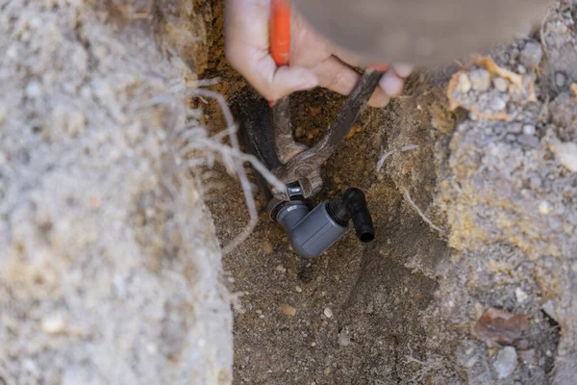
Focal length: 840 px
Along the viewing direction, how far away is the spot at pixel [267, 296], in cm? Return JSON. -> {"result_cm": 75.7}
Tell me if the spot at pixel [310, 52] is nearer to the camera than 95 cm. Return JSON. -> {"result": true}
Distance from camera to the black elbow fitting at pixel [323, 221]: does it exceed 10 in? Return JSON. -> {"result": true}
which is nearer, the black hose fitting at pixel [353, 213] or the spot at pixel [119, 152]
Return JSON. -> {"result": "spot at pixel [119, 152]"}
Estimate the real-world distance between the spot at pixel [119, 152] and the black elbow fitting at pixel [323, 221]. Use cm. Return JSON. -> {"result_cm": 23.9}
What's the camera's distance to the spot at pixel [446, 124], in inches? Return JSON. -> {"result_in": 24.6}
